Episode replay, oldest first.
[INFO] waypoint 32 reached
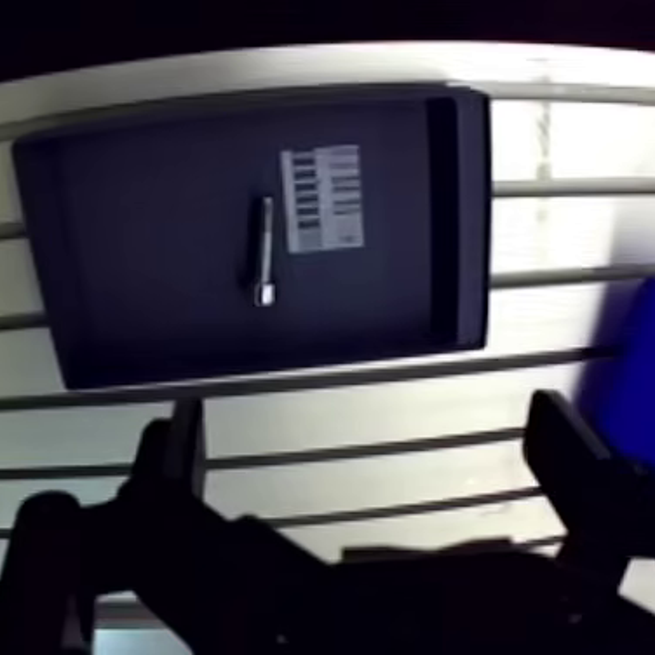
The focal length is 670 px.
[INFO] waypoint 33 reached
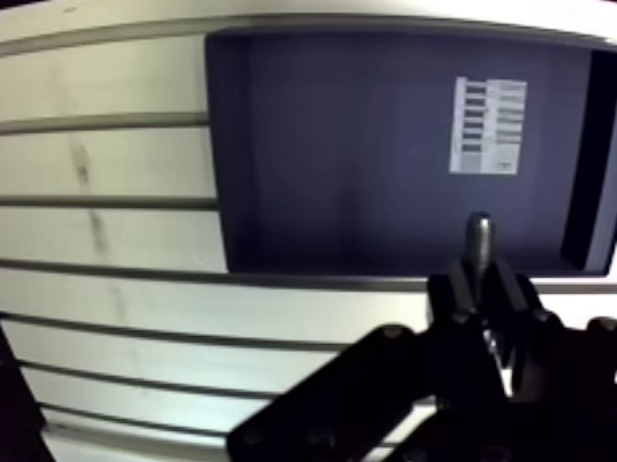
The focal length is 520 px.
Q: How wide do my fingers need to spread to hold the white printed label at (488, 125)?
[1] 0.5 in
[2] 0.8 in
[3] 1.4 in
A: 3
